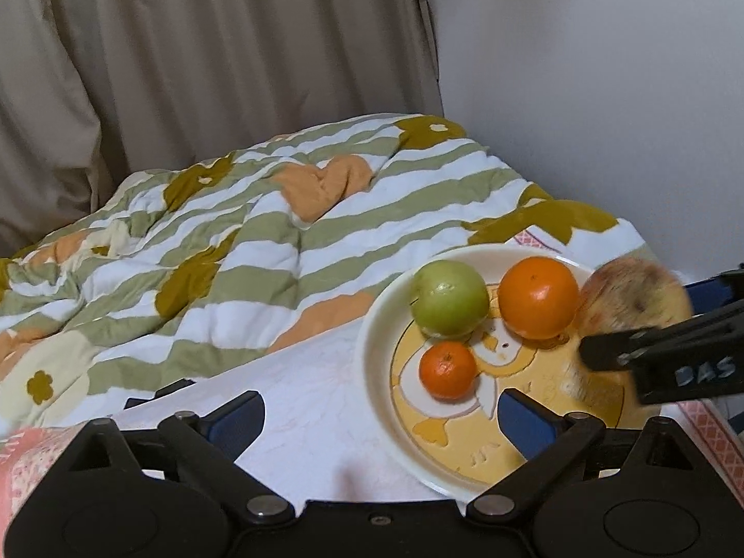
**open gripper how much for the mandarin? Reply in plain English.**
It measures about 36 millimeters.

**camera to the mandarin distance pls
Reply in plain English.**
It's 225 millimeters away.

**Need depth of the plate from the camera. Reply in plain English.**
Maybe 260 millimeters.

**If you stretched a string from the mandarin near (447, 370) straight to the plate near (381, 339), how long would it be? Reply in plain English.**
It's about 55 millimeters.

